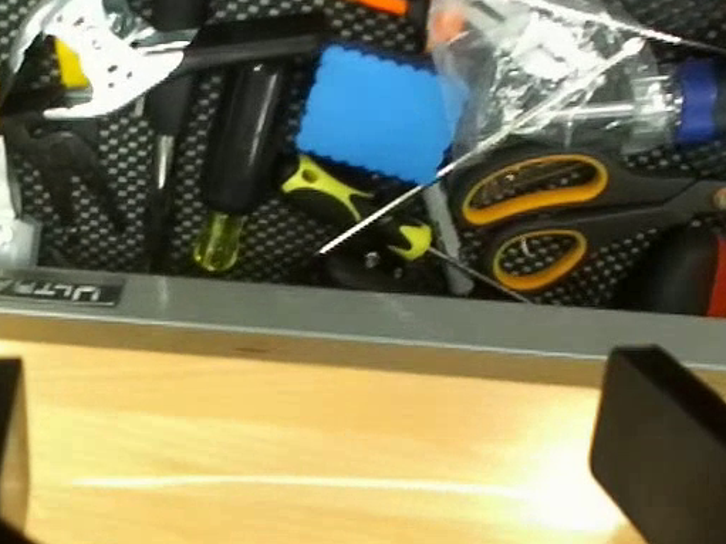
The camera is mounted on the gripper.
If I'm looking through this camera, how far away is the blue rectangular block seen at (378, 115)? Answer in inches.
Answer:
19.7 in
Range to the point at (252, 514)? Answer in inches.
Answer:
19.5 in
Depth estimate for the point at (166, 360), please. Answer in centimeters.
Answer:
45.4 cm
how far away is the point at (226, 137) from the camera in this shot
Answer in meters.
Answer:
0.505 m
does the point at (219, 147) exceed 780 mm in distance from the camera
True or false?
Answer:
false
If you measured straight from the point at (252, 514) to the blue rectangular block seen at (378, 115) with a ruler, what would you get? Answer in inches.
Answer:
7.8 in
